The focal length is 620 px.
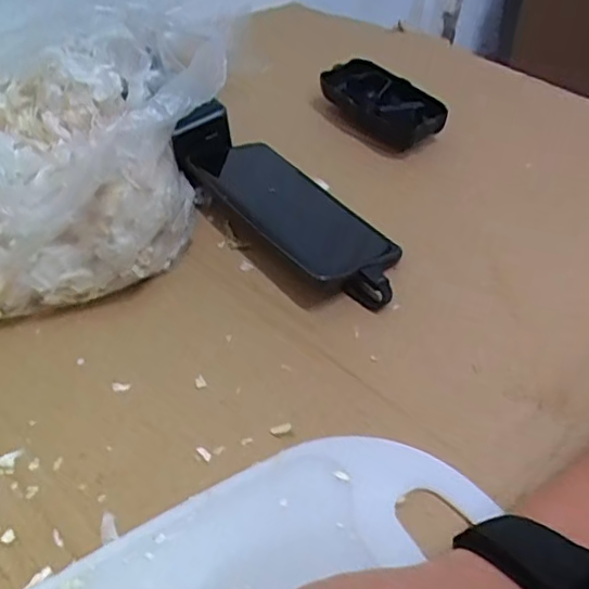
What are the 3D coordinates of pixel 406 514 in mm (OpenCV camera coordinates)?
(54, 107, 304)

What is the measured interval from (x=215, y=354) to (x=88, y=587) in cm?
13.9

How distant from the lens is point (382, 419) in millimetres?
342

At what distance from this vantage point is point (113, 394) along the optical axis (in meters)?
0.357

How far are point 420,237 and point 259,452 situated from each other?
186mm

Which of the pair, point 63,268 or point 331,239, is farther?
point 331,239

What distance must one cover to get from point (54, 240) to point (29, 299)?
4.0cm

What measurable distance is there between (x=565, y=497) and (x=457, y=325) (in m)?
0.141

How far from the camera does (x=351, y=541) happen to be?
0.295 meters

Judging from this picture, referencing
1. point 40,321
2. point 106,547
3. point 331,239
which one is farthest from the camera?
point 331,239

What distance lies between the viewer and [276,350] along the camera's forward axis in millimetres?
371

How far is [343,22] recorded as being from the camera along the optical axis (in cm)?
63.8

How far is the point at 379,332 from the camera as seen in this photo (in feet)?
1.240

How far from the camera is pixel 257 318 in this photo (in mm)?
390

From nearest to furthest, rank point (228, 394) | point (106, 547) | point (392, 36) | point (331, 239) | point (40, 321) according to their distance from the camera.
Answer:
point (106, 547) → point (228, 394) → point (40, 321) → point (331, 239) → point (392, 36)

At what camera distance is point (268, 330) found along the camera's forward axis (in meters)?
0.382

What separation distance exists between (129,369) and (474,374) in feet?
0.654

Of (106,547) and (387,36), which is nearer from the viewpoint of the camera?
(106,547)

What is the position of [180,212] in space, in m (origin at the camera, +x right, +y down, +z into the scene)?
(-0.075, -0.054, 0.411)

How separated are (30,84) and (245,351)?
0.799 ft

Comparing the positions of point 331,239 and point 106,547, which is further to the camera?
point 331,239

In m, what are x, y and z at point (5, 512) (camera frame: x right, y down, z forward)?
(-0.146, 0.110, 0.314)

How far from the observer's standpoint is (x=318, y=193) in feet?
1.479
